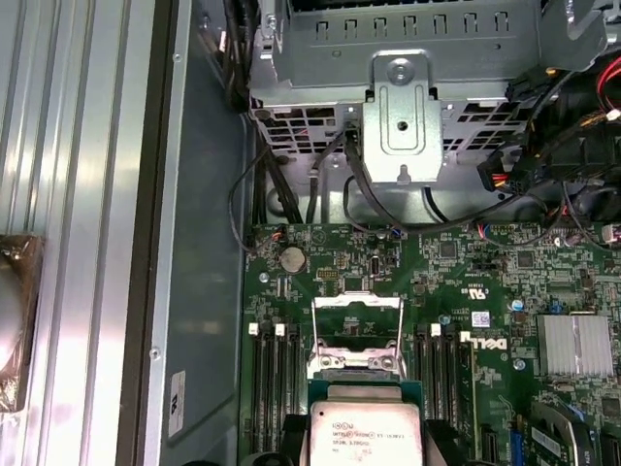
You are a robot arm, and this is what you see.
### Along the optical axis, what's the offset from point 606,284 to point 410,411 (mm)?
-145 millimetres

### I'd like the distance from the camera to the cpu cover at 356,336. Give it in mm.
292 millimetres

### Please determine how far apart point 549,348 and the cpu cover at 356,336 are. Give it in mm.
141 millimetres

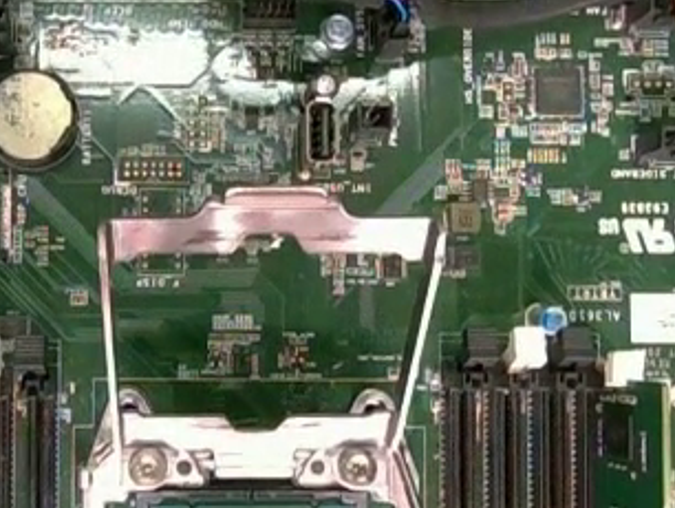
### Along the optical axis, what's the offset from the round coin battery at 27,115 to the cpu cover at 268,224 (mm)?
-39 millimetres

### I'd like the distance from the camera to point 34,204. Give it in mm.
194 millimetres

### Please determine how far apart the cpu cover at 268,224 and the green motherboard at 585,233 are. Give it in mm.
94 millimetres

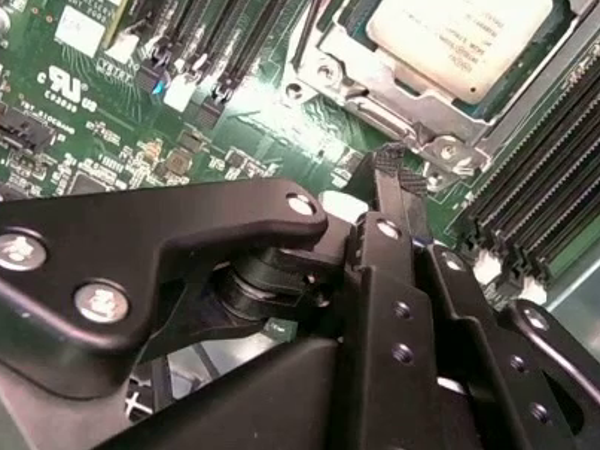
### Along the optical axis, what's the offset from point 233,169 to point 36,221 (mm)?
-127 millimetres

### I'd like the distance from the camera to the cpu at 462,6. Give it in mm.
163 millimetres

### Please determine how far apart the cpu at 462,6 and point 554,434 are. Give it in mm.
123 millimetres

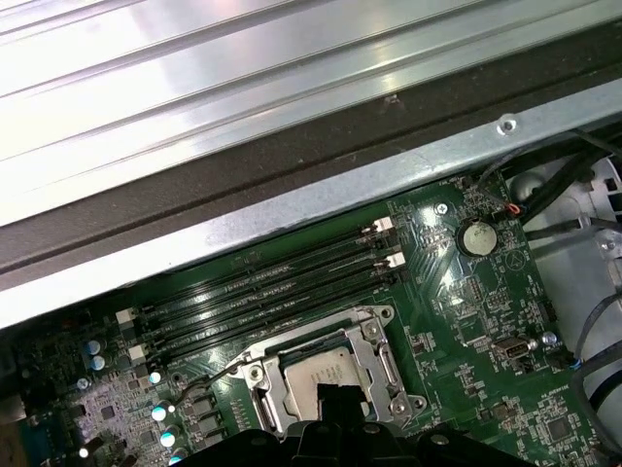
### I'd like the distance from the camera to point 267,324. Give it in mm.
220 millimetres

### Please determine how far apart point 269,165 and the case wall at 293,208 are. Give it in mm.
10 millimetres

